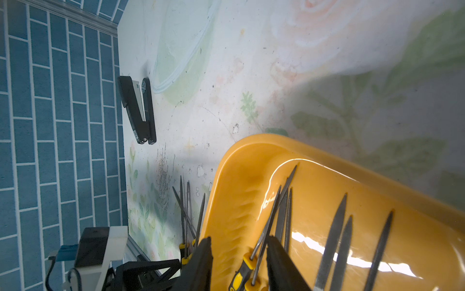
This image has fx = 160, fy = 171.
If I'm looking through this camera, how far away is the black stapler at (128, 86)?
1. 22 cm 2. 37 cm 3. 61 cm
2
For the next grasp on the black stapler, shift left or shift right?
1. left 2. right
1
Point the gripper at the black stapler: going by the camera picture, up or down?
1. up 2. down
1
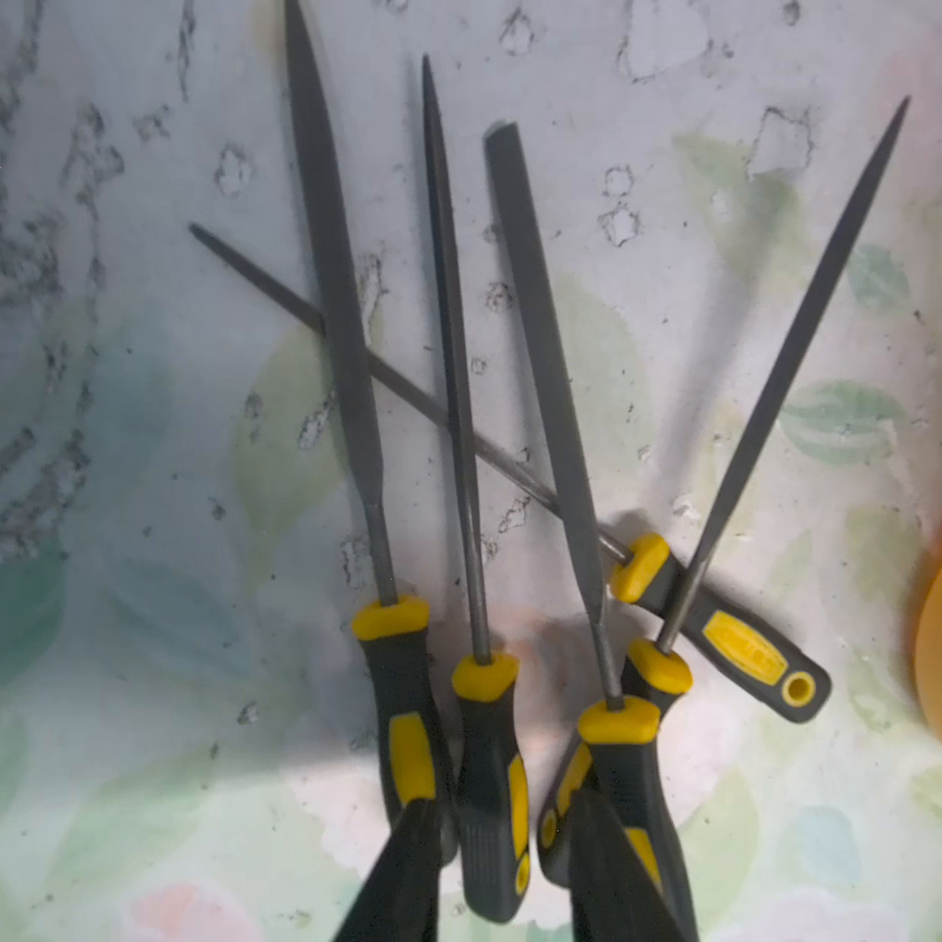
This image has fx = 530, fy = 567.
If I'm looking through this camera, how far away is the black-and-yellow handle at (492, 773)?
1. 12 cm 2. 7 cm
1
